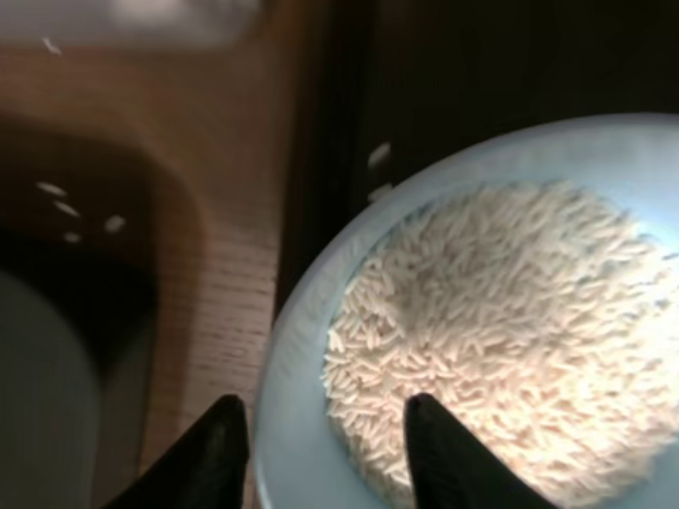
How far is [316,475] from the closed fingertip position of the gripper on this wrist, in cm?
2.9

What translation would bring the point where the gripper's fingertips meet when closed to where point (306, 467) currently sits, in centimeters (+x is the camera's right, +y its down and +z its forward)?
(-0.5, 1.9, 1.8)

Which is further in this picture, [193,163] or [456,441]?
[193,163]

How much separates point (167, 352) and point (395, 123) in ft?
0.306

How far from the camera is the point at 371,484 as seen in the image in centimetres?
12.3

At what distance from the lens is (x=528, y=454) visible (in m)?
0.116

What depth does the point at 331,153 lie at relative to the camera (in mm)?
117

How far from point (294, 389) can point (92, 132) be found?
88 mm

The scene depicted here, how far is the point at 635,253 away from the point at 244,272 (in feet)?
0.321

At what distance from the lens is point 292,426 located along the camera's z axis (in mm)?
113

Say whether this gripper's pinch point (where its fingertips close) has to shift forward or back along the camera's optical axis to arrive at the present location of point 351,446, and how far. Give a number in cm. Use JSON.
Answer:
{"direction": "forward", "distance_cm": 2.5}

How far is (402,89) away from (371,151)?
0.017 metres

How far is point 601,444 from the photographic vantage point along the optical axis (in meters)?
0.116

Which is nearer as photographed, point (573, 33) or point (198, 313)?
point (573, 33)

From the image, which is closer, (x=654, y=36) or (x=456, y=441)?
(x=456, y=441)

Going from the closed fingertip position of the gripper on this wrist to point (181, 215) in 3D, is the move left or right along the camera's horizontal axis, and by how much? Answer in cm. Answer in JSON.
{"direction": "left", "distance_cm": 4.0}

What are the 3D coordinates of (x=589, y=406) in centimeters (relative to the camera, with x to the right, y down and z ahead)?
(6.1, 3.7, 11.4)

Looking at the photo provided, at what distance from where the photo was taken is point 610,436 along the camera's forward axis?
115 mm

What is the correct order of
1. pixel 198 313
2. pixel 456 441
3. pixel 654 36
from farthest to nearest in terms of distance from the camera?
1. pixel 198 313
2. pixel 654 36
3. pixel 456 441

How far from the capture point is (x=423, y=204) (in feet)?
0.371

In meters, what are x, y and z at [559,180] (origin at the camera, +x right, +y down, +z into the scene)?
(0.050, -0.017, 0.106)

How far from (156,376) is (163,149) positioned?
0.069 m

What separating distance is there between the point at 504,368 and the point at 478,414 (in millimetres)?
14

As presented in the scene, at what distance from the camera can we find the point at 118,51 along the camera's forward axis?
117 millimetres

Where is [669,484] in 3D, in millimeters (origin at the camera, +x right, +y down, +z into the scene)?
(83, 58, 117)

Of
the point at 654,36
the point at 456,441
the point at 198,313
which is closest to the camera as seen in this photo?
the point at 456,441

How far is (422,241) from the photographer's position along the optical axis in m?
0.113
